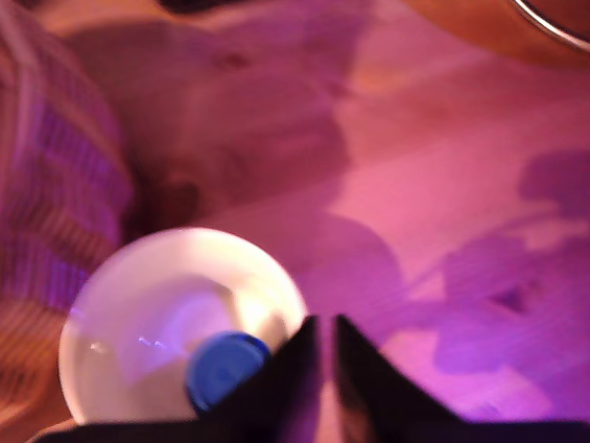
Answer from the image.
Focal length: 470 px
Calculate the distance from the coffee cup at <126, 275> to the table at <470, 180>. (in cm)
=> approx. 19.4 centimeters
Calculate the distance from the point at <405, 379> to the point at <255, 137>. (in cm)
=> approx. 20.7 centimeters
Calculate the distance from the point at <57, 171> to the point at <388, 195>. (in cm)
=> approx. 17.0 centimeters
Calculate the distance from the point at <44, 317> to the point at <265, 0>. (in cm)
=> approx. 24.1 centimeters
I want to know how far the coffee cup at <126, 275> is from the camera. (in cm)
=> approx. 17.5 centimeters
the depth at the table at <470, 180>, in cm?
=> approx. 27.2 centimeters
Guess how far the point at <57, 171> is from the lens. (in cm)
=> approx. 16.3 centimeters
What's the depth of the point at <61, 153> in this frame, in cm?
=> approx. 16.5 centimeters
